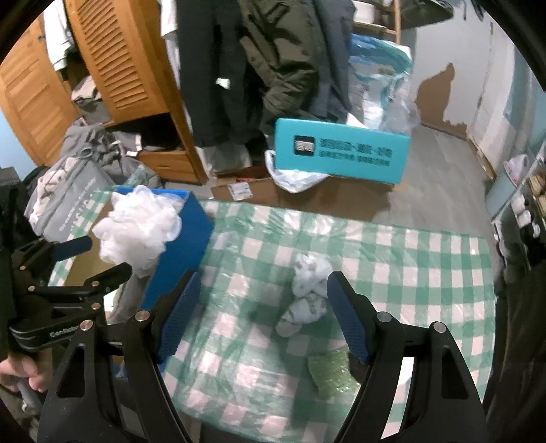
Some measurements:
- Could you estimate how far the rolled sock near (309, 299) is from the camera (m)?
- 0.279 meters
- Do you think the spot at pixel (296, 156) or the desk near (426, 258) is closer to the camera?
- the desk near (426, 258)
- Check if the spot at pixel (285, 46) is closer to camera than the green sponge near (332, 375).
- no
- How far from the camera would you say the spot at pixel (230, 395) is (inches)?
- 9.0 inches
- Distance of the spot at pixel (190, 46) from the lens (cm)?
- 39.4 centimeters
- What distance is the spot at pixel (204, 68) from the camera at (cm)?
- 44.1 centimeters
